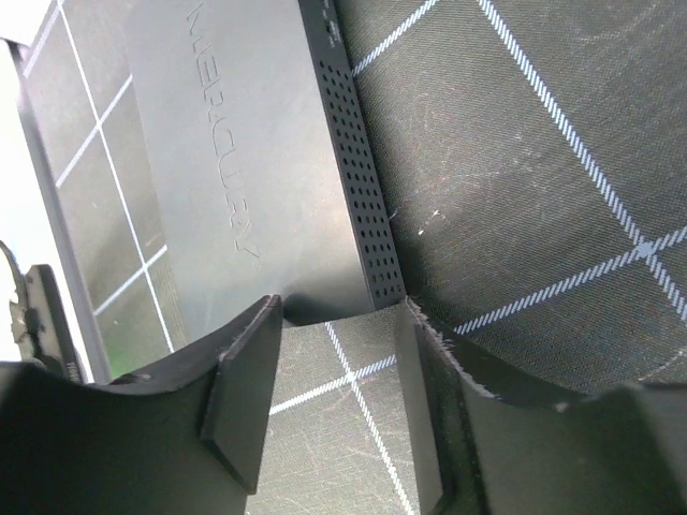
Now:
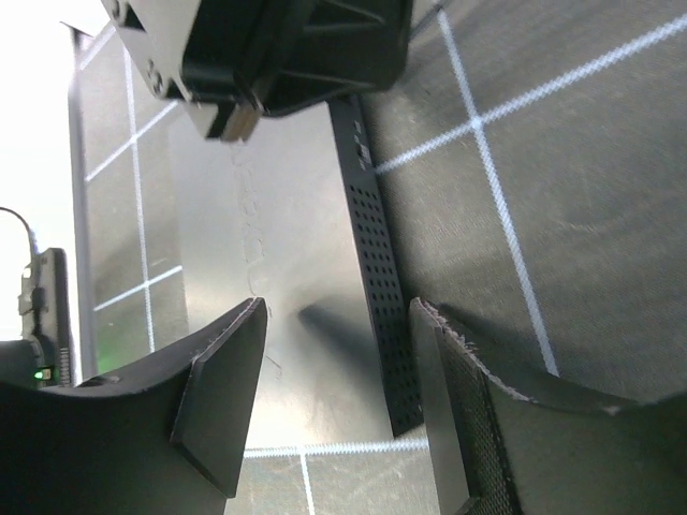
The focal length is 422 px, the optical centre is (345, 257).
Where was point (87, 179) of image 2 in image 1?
[57, 184]
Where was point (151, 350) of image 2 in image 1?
[164, 332]
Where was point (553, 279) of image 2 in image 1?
[584, 99]
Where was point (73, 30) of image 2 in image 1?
[10, 43]
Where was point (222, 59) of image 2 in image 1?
moved
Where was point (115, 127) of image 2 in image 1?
[76, 120]
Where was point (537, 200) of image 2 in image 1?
[548, 24]
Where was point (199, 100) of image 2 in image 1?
moved
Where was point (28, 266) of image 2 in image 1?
[15, 291]
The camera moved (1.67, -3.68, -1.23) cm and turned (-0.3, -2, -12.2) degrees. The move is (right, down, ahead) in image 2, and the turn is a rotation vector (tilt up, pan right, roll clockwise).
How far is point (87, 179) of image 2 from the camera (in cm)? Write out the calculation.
In image 1: (57, 184)
Lens distortion: small
Without the rotation = (57, 184) rotated by (0.3, 2, 12.2) degrees = (99, 127)
Shift in y = 127 - 179 = -52 px
Pixels from centre = 127 - 257 = -130 px
Depth = (focal length * move down - pixels from centre * move ahead) / shift = (422 * (-3.68) - (-130) * (-1.23)) / (-52) = (-1552.96 - 159.9) / (-52) = -1712.86 / (-52) = 32.9 cm
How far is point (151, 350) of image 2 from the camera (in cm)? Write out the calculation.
In image 1: (164, 332)
Lens distortion: small
Without the rotation = (164, 332) rotated by (0.3, 2, 12.2) degrees = (170, 291)
Shift in y = 291 - 350 = -59 px
Pixels from centre = 291 - 257 = 34 px
Depth = (focal length * move down - pixels from centre * move ahead) / shift = (422 * (-3.68) - 34 * (-1.23)) / (-59) = (-1552.96 - (-41.82)) / (-59) = -1511.14 / (-59) = 25.6 cm
